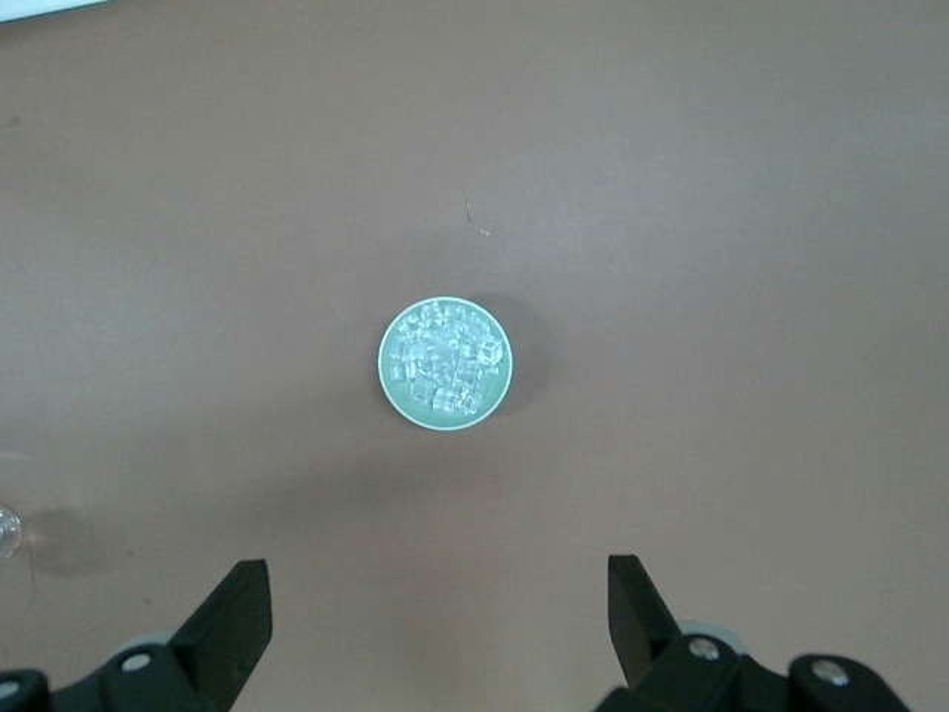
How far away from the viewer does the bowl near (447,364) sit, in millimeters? About 596 millimeters from the camera.
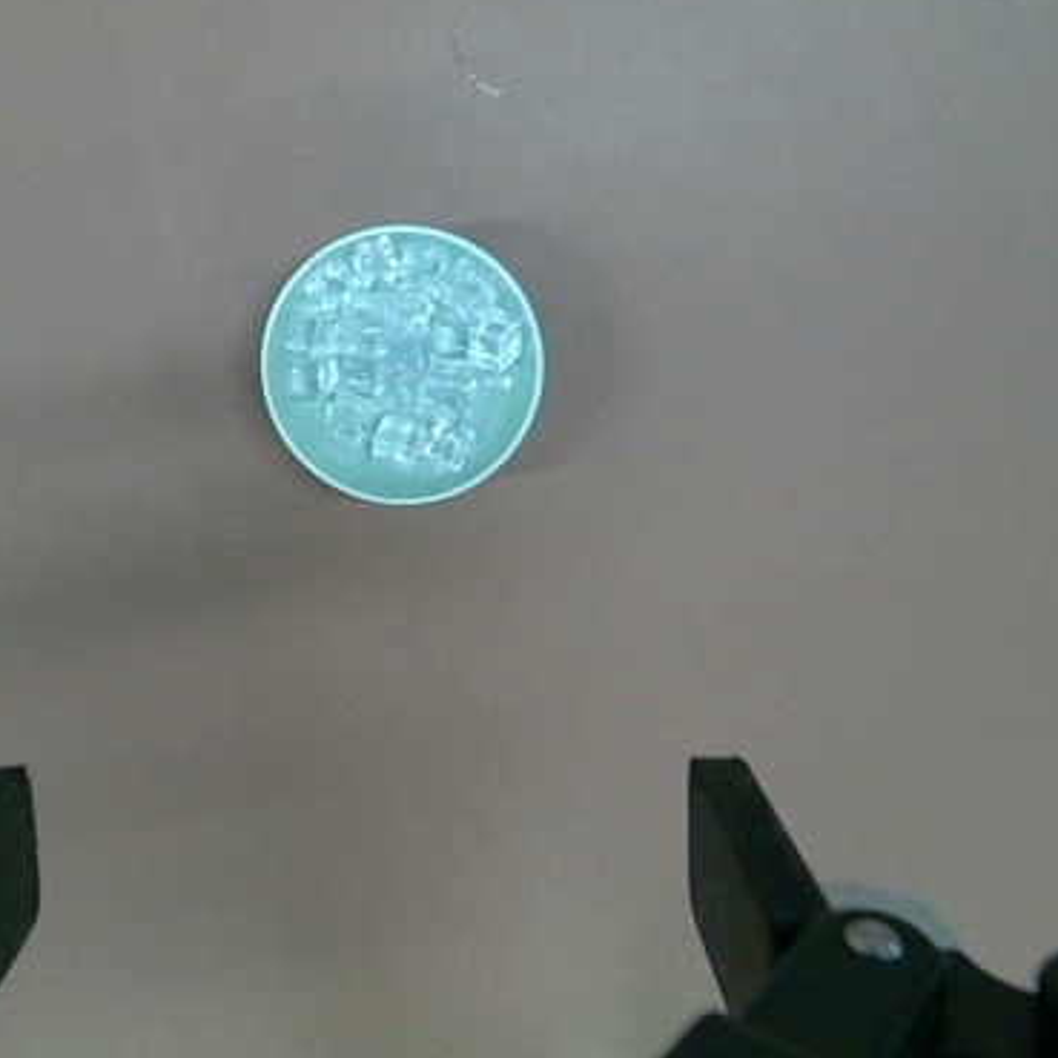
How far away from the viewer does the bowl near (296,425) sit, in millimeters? About 548 millimeters from the camera.
